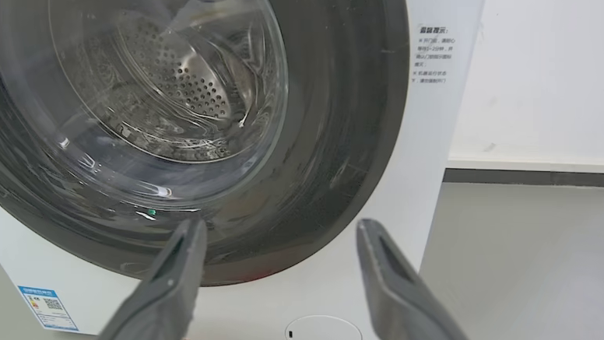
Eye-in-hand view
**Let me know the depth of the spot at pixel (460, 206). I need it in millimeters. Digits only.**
992

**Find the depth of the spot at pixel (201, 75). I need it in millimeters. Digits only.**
433

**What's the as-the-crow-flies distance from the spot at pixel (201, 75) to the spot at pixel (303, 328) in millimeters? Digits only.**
382

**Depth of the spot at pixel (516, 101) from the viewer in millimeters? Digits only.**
975

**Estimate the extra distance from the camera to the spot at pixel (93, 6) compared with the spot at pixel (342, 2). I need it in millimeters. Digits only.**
98

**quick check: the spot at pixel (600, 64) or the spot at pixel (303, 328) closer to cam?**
spot at pixel (303, 328)

